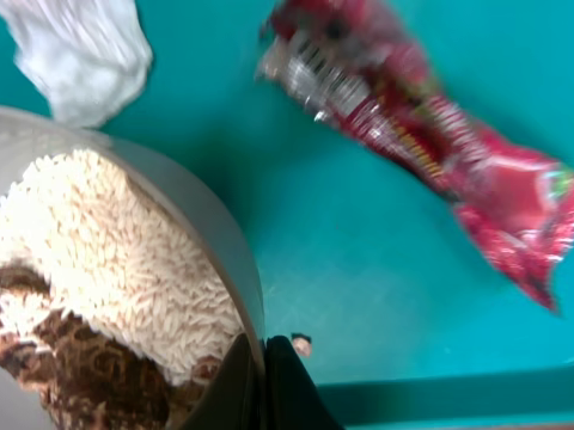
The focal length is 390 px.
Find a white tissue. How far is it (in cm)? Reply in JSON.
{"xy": [85, 54], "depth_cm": 13.3}
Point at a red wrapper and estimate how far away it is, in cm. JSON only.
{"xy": [481, 169], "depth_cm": 10.5}
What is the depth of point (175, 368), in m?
0.120
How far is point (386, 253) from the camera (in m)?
0.157
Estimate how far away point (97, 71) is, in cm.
13.7
